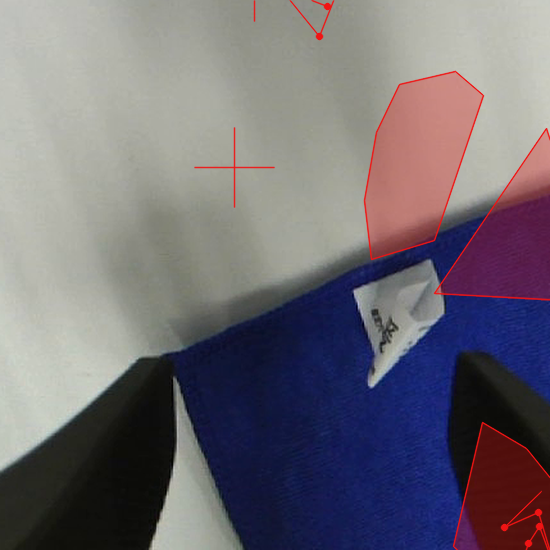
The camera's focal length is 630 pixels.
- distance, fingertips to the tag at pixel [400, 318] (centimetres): 5.6
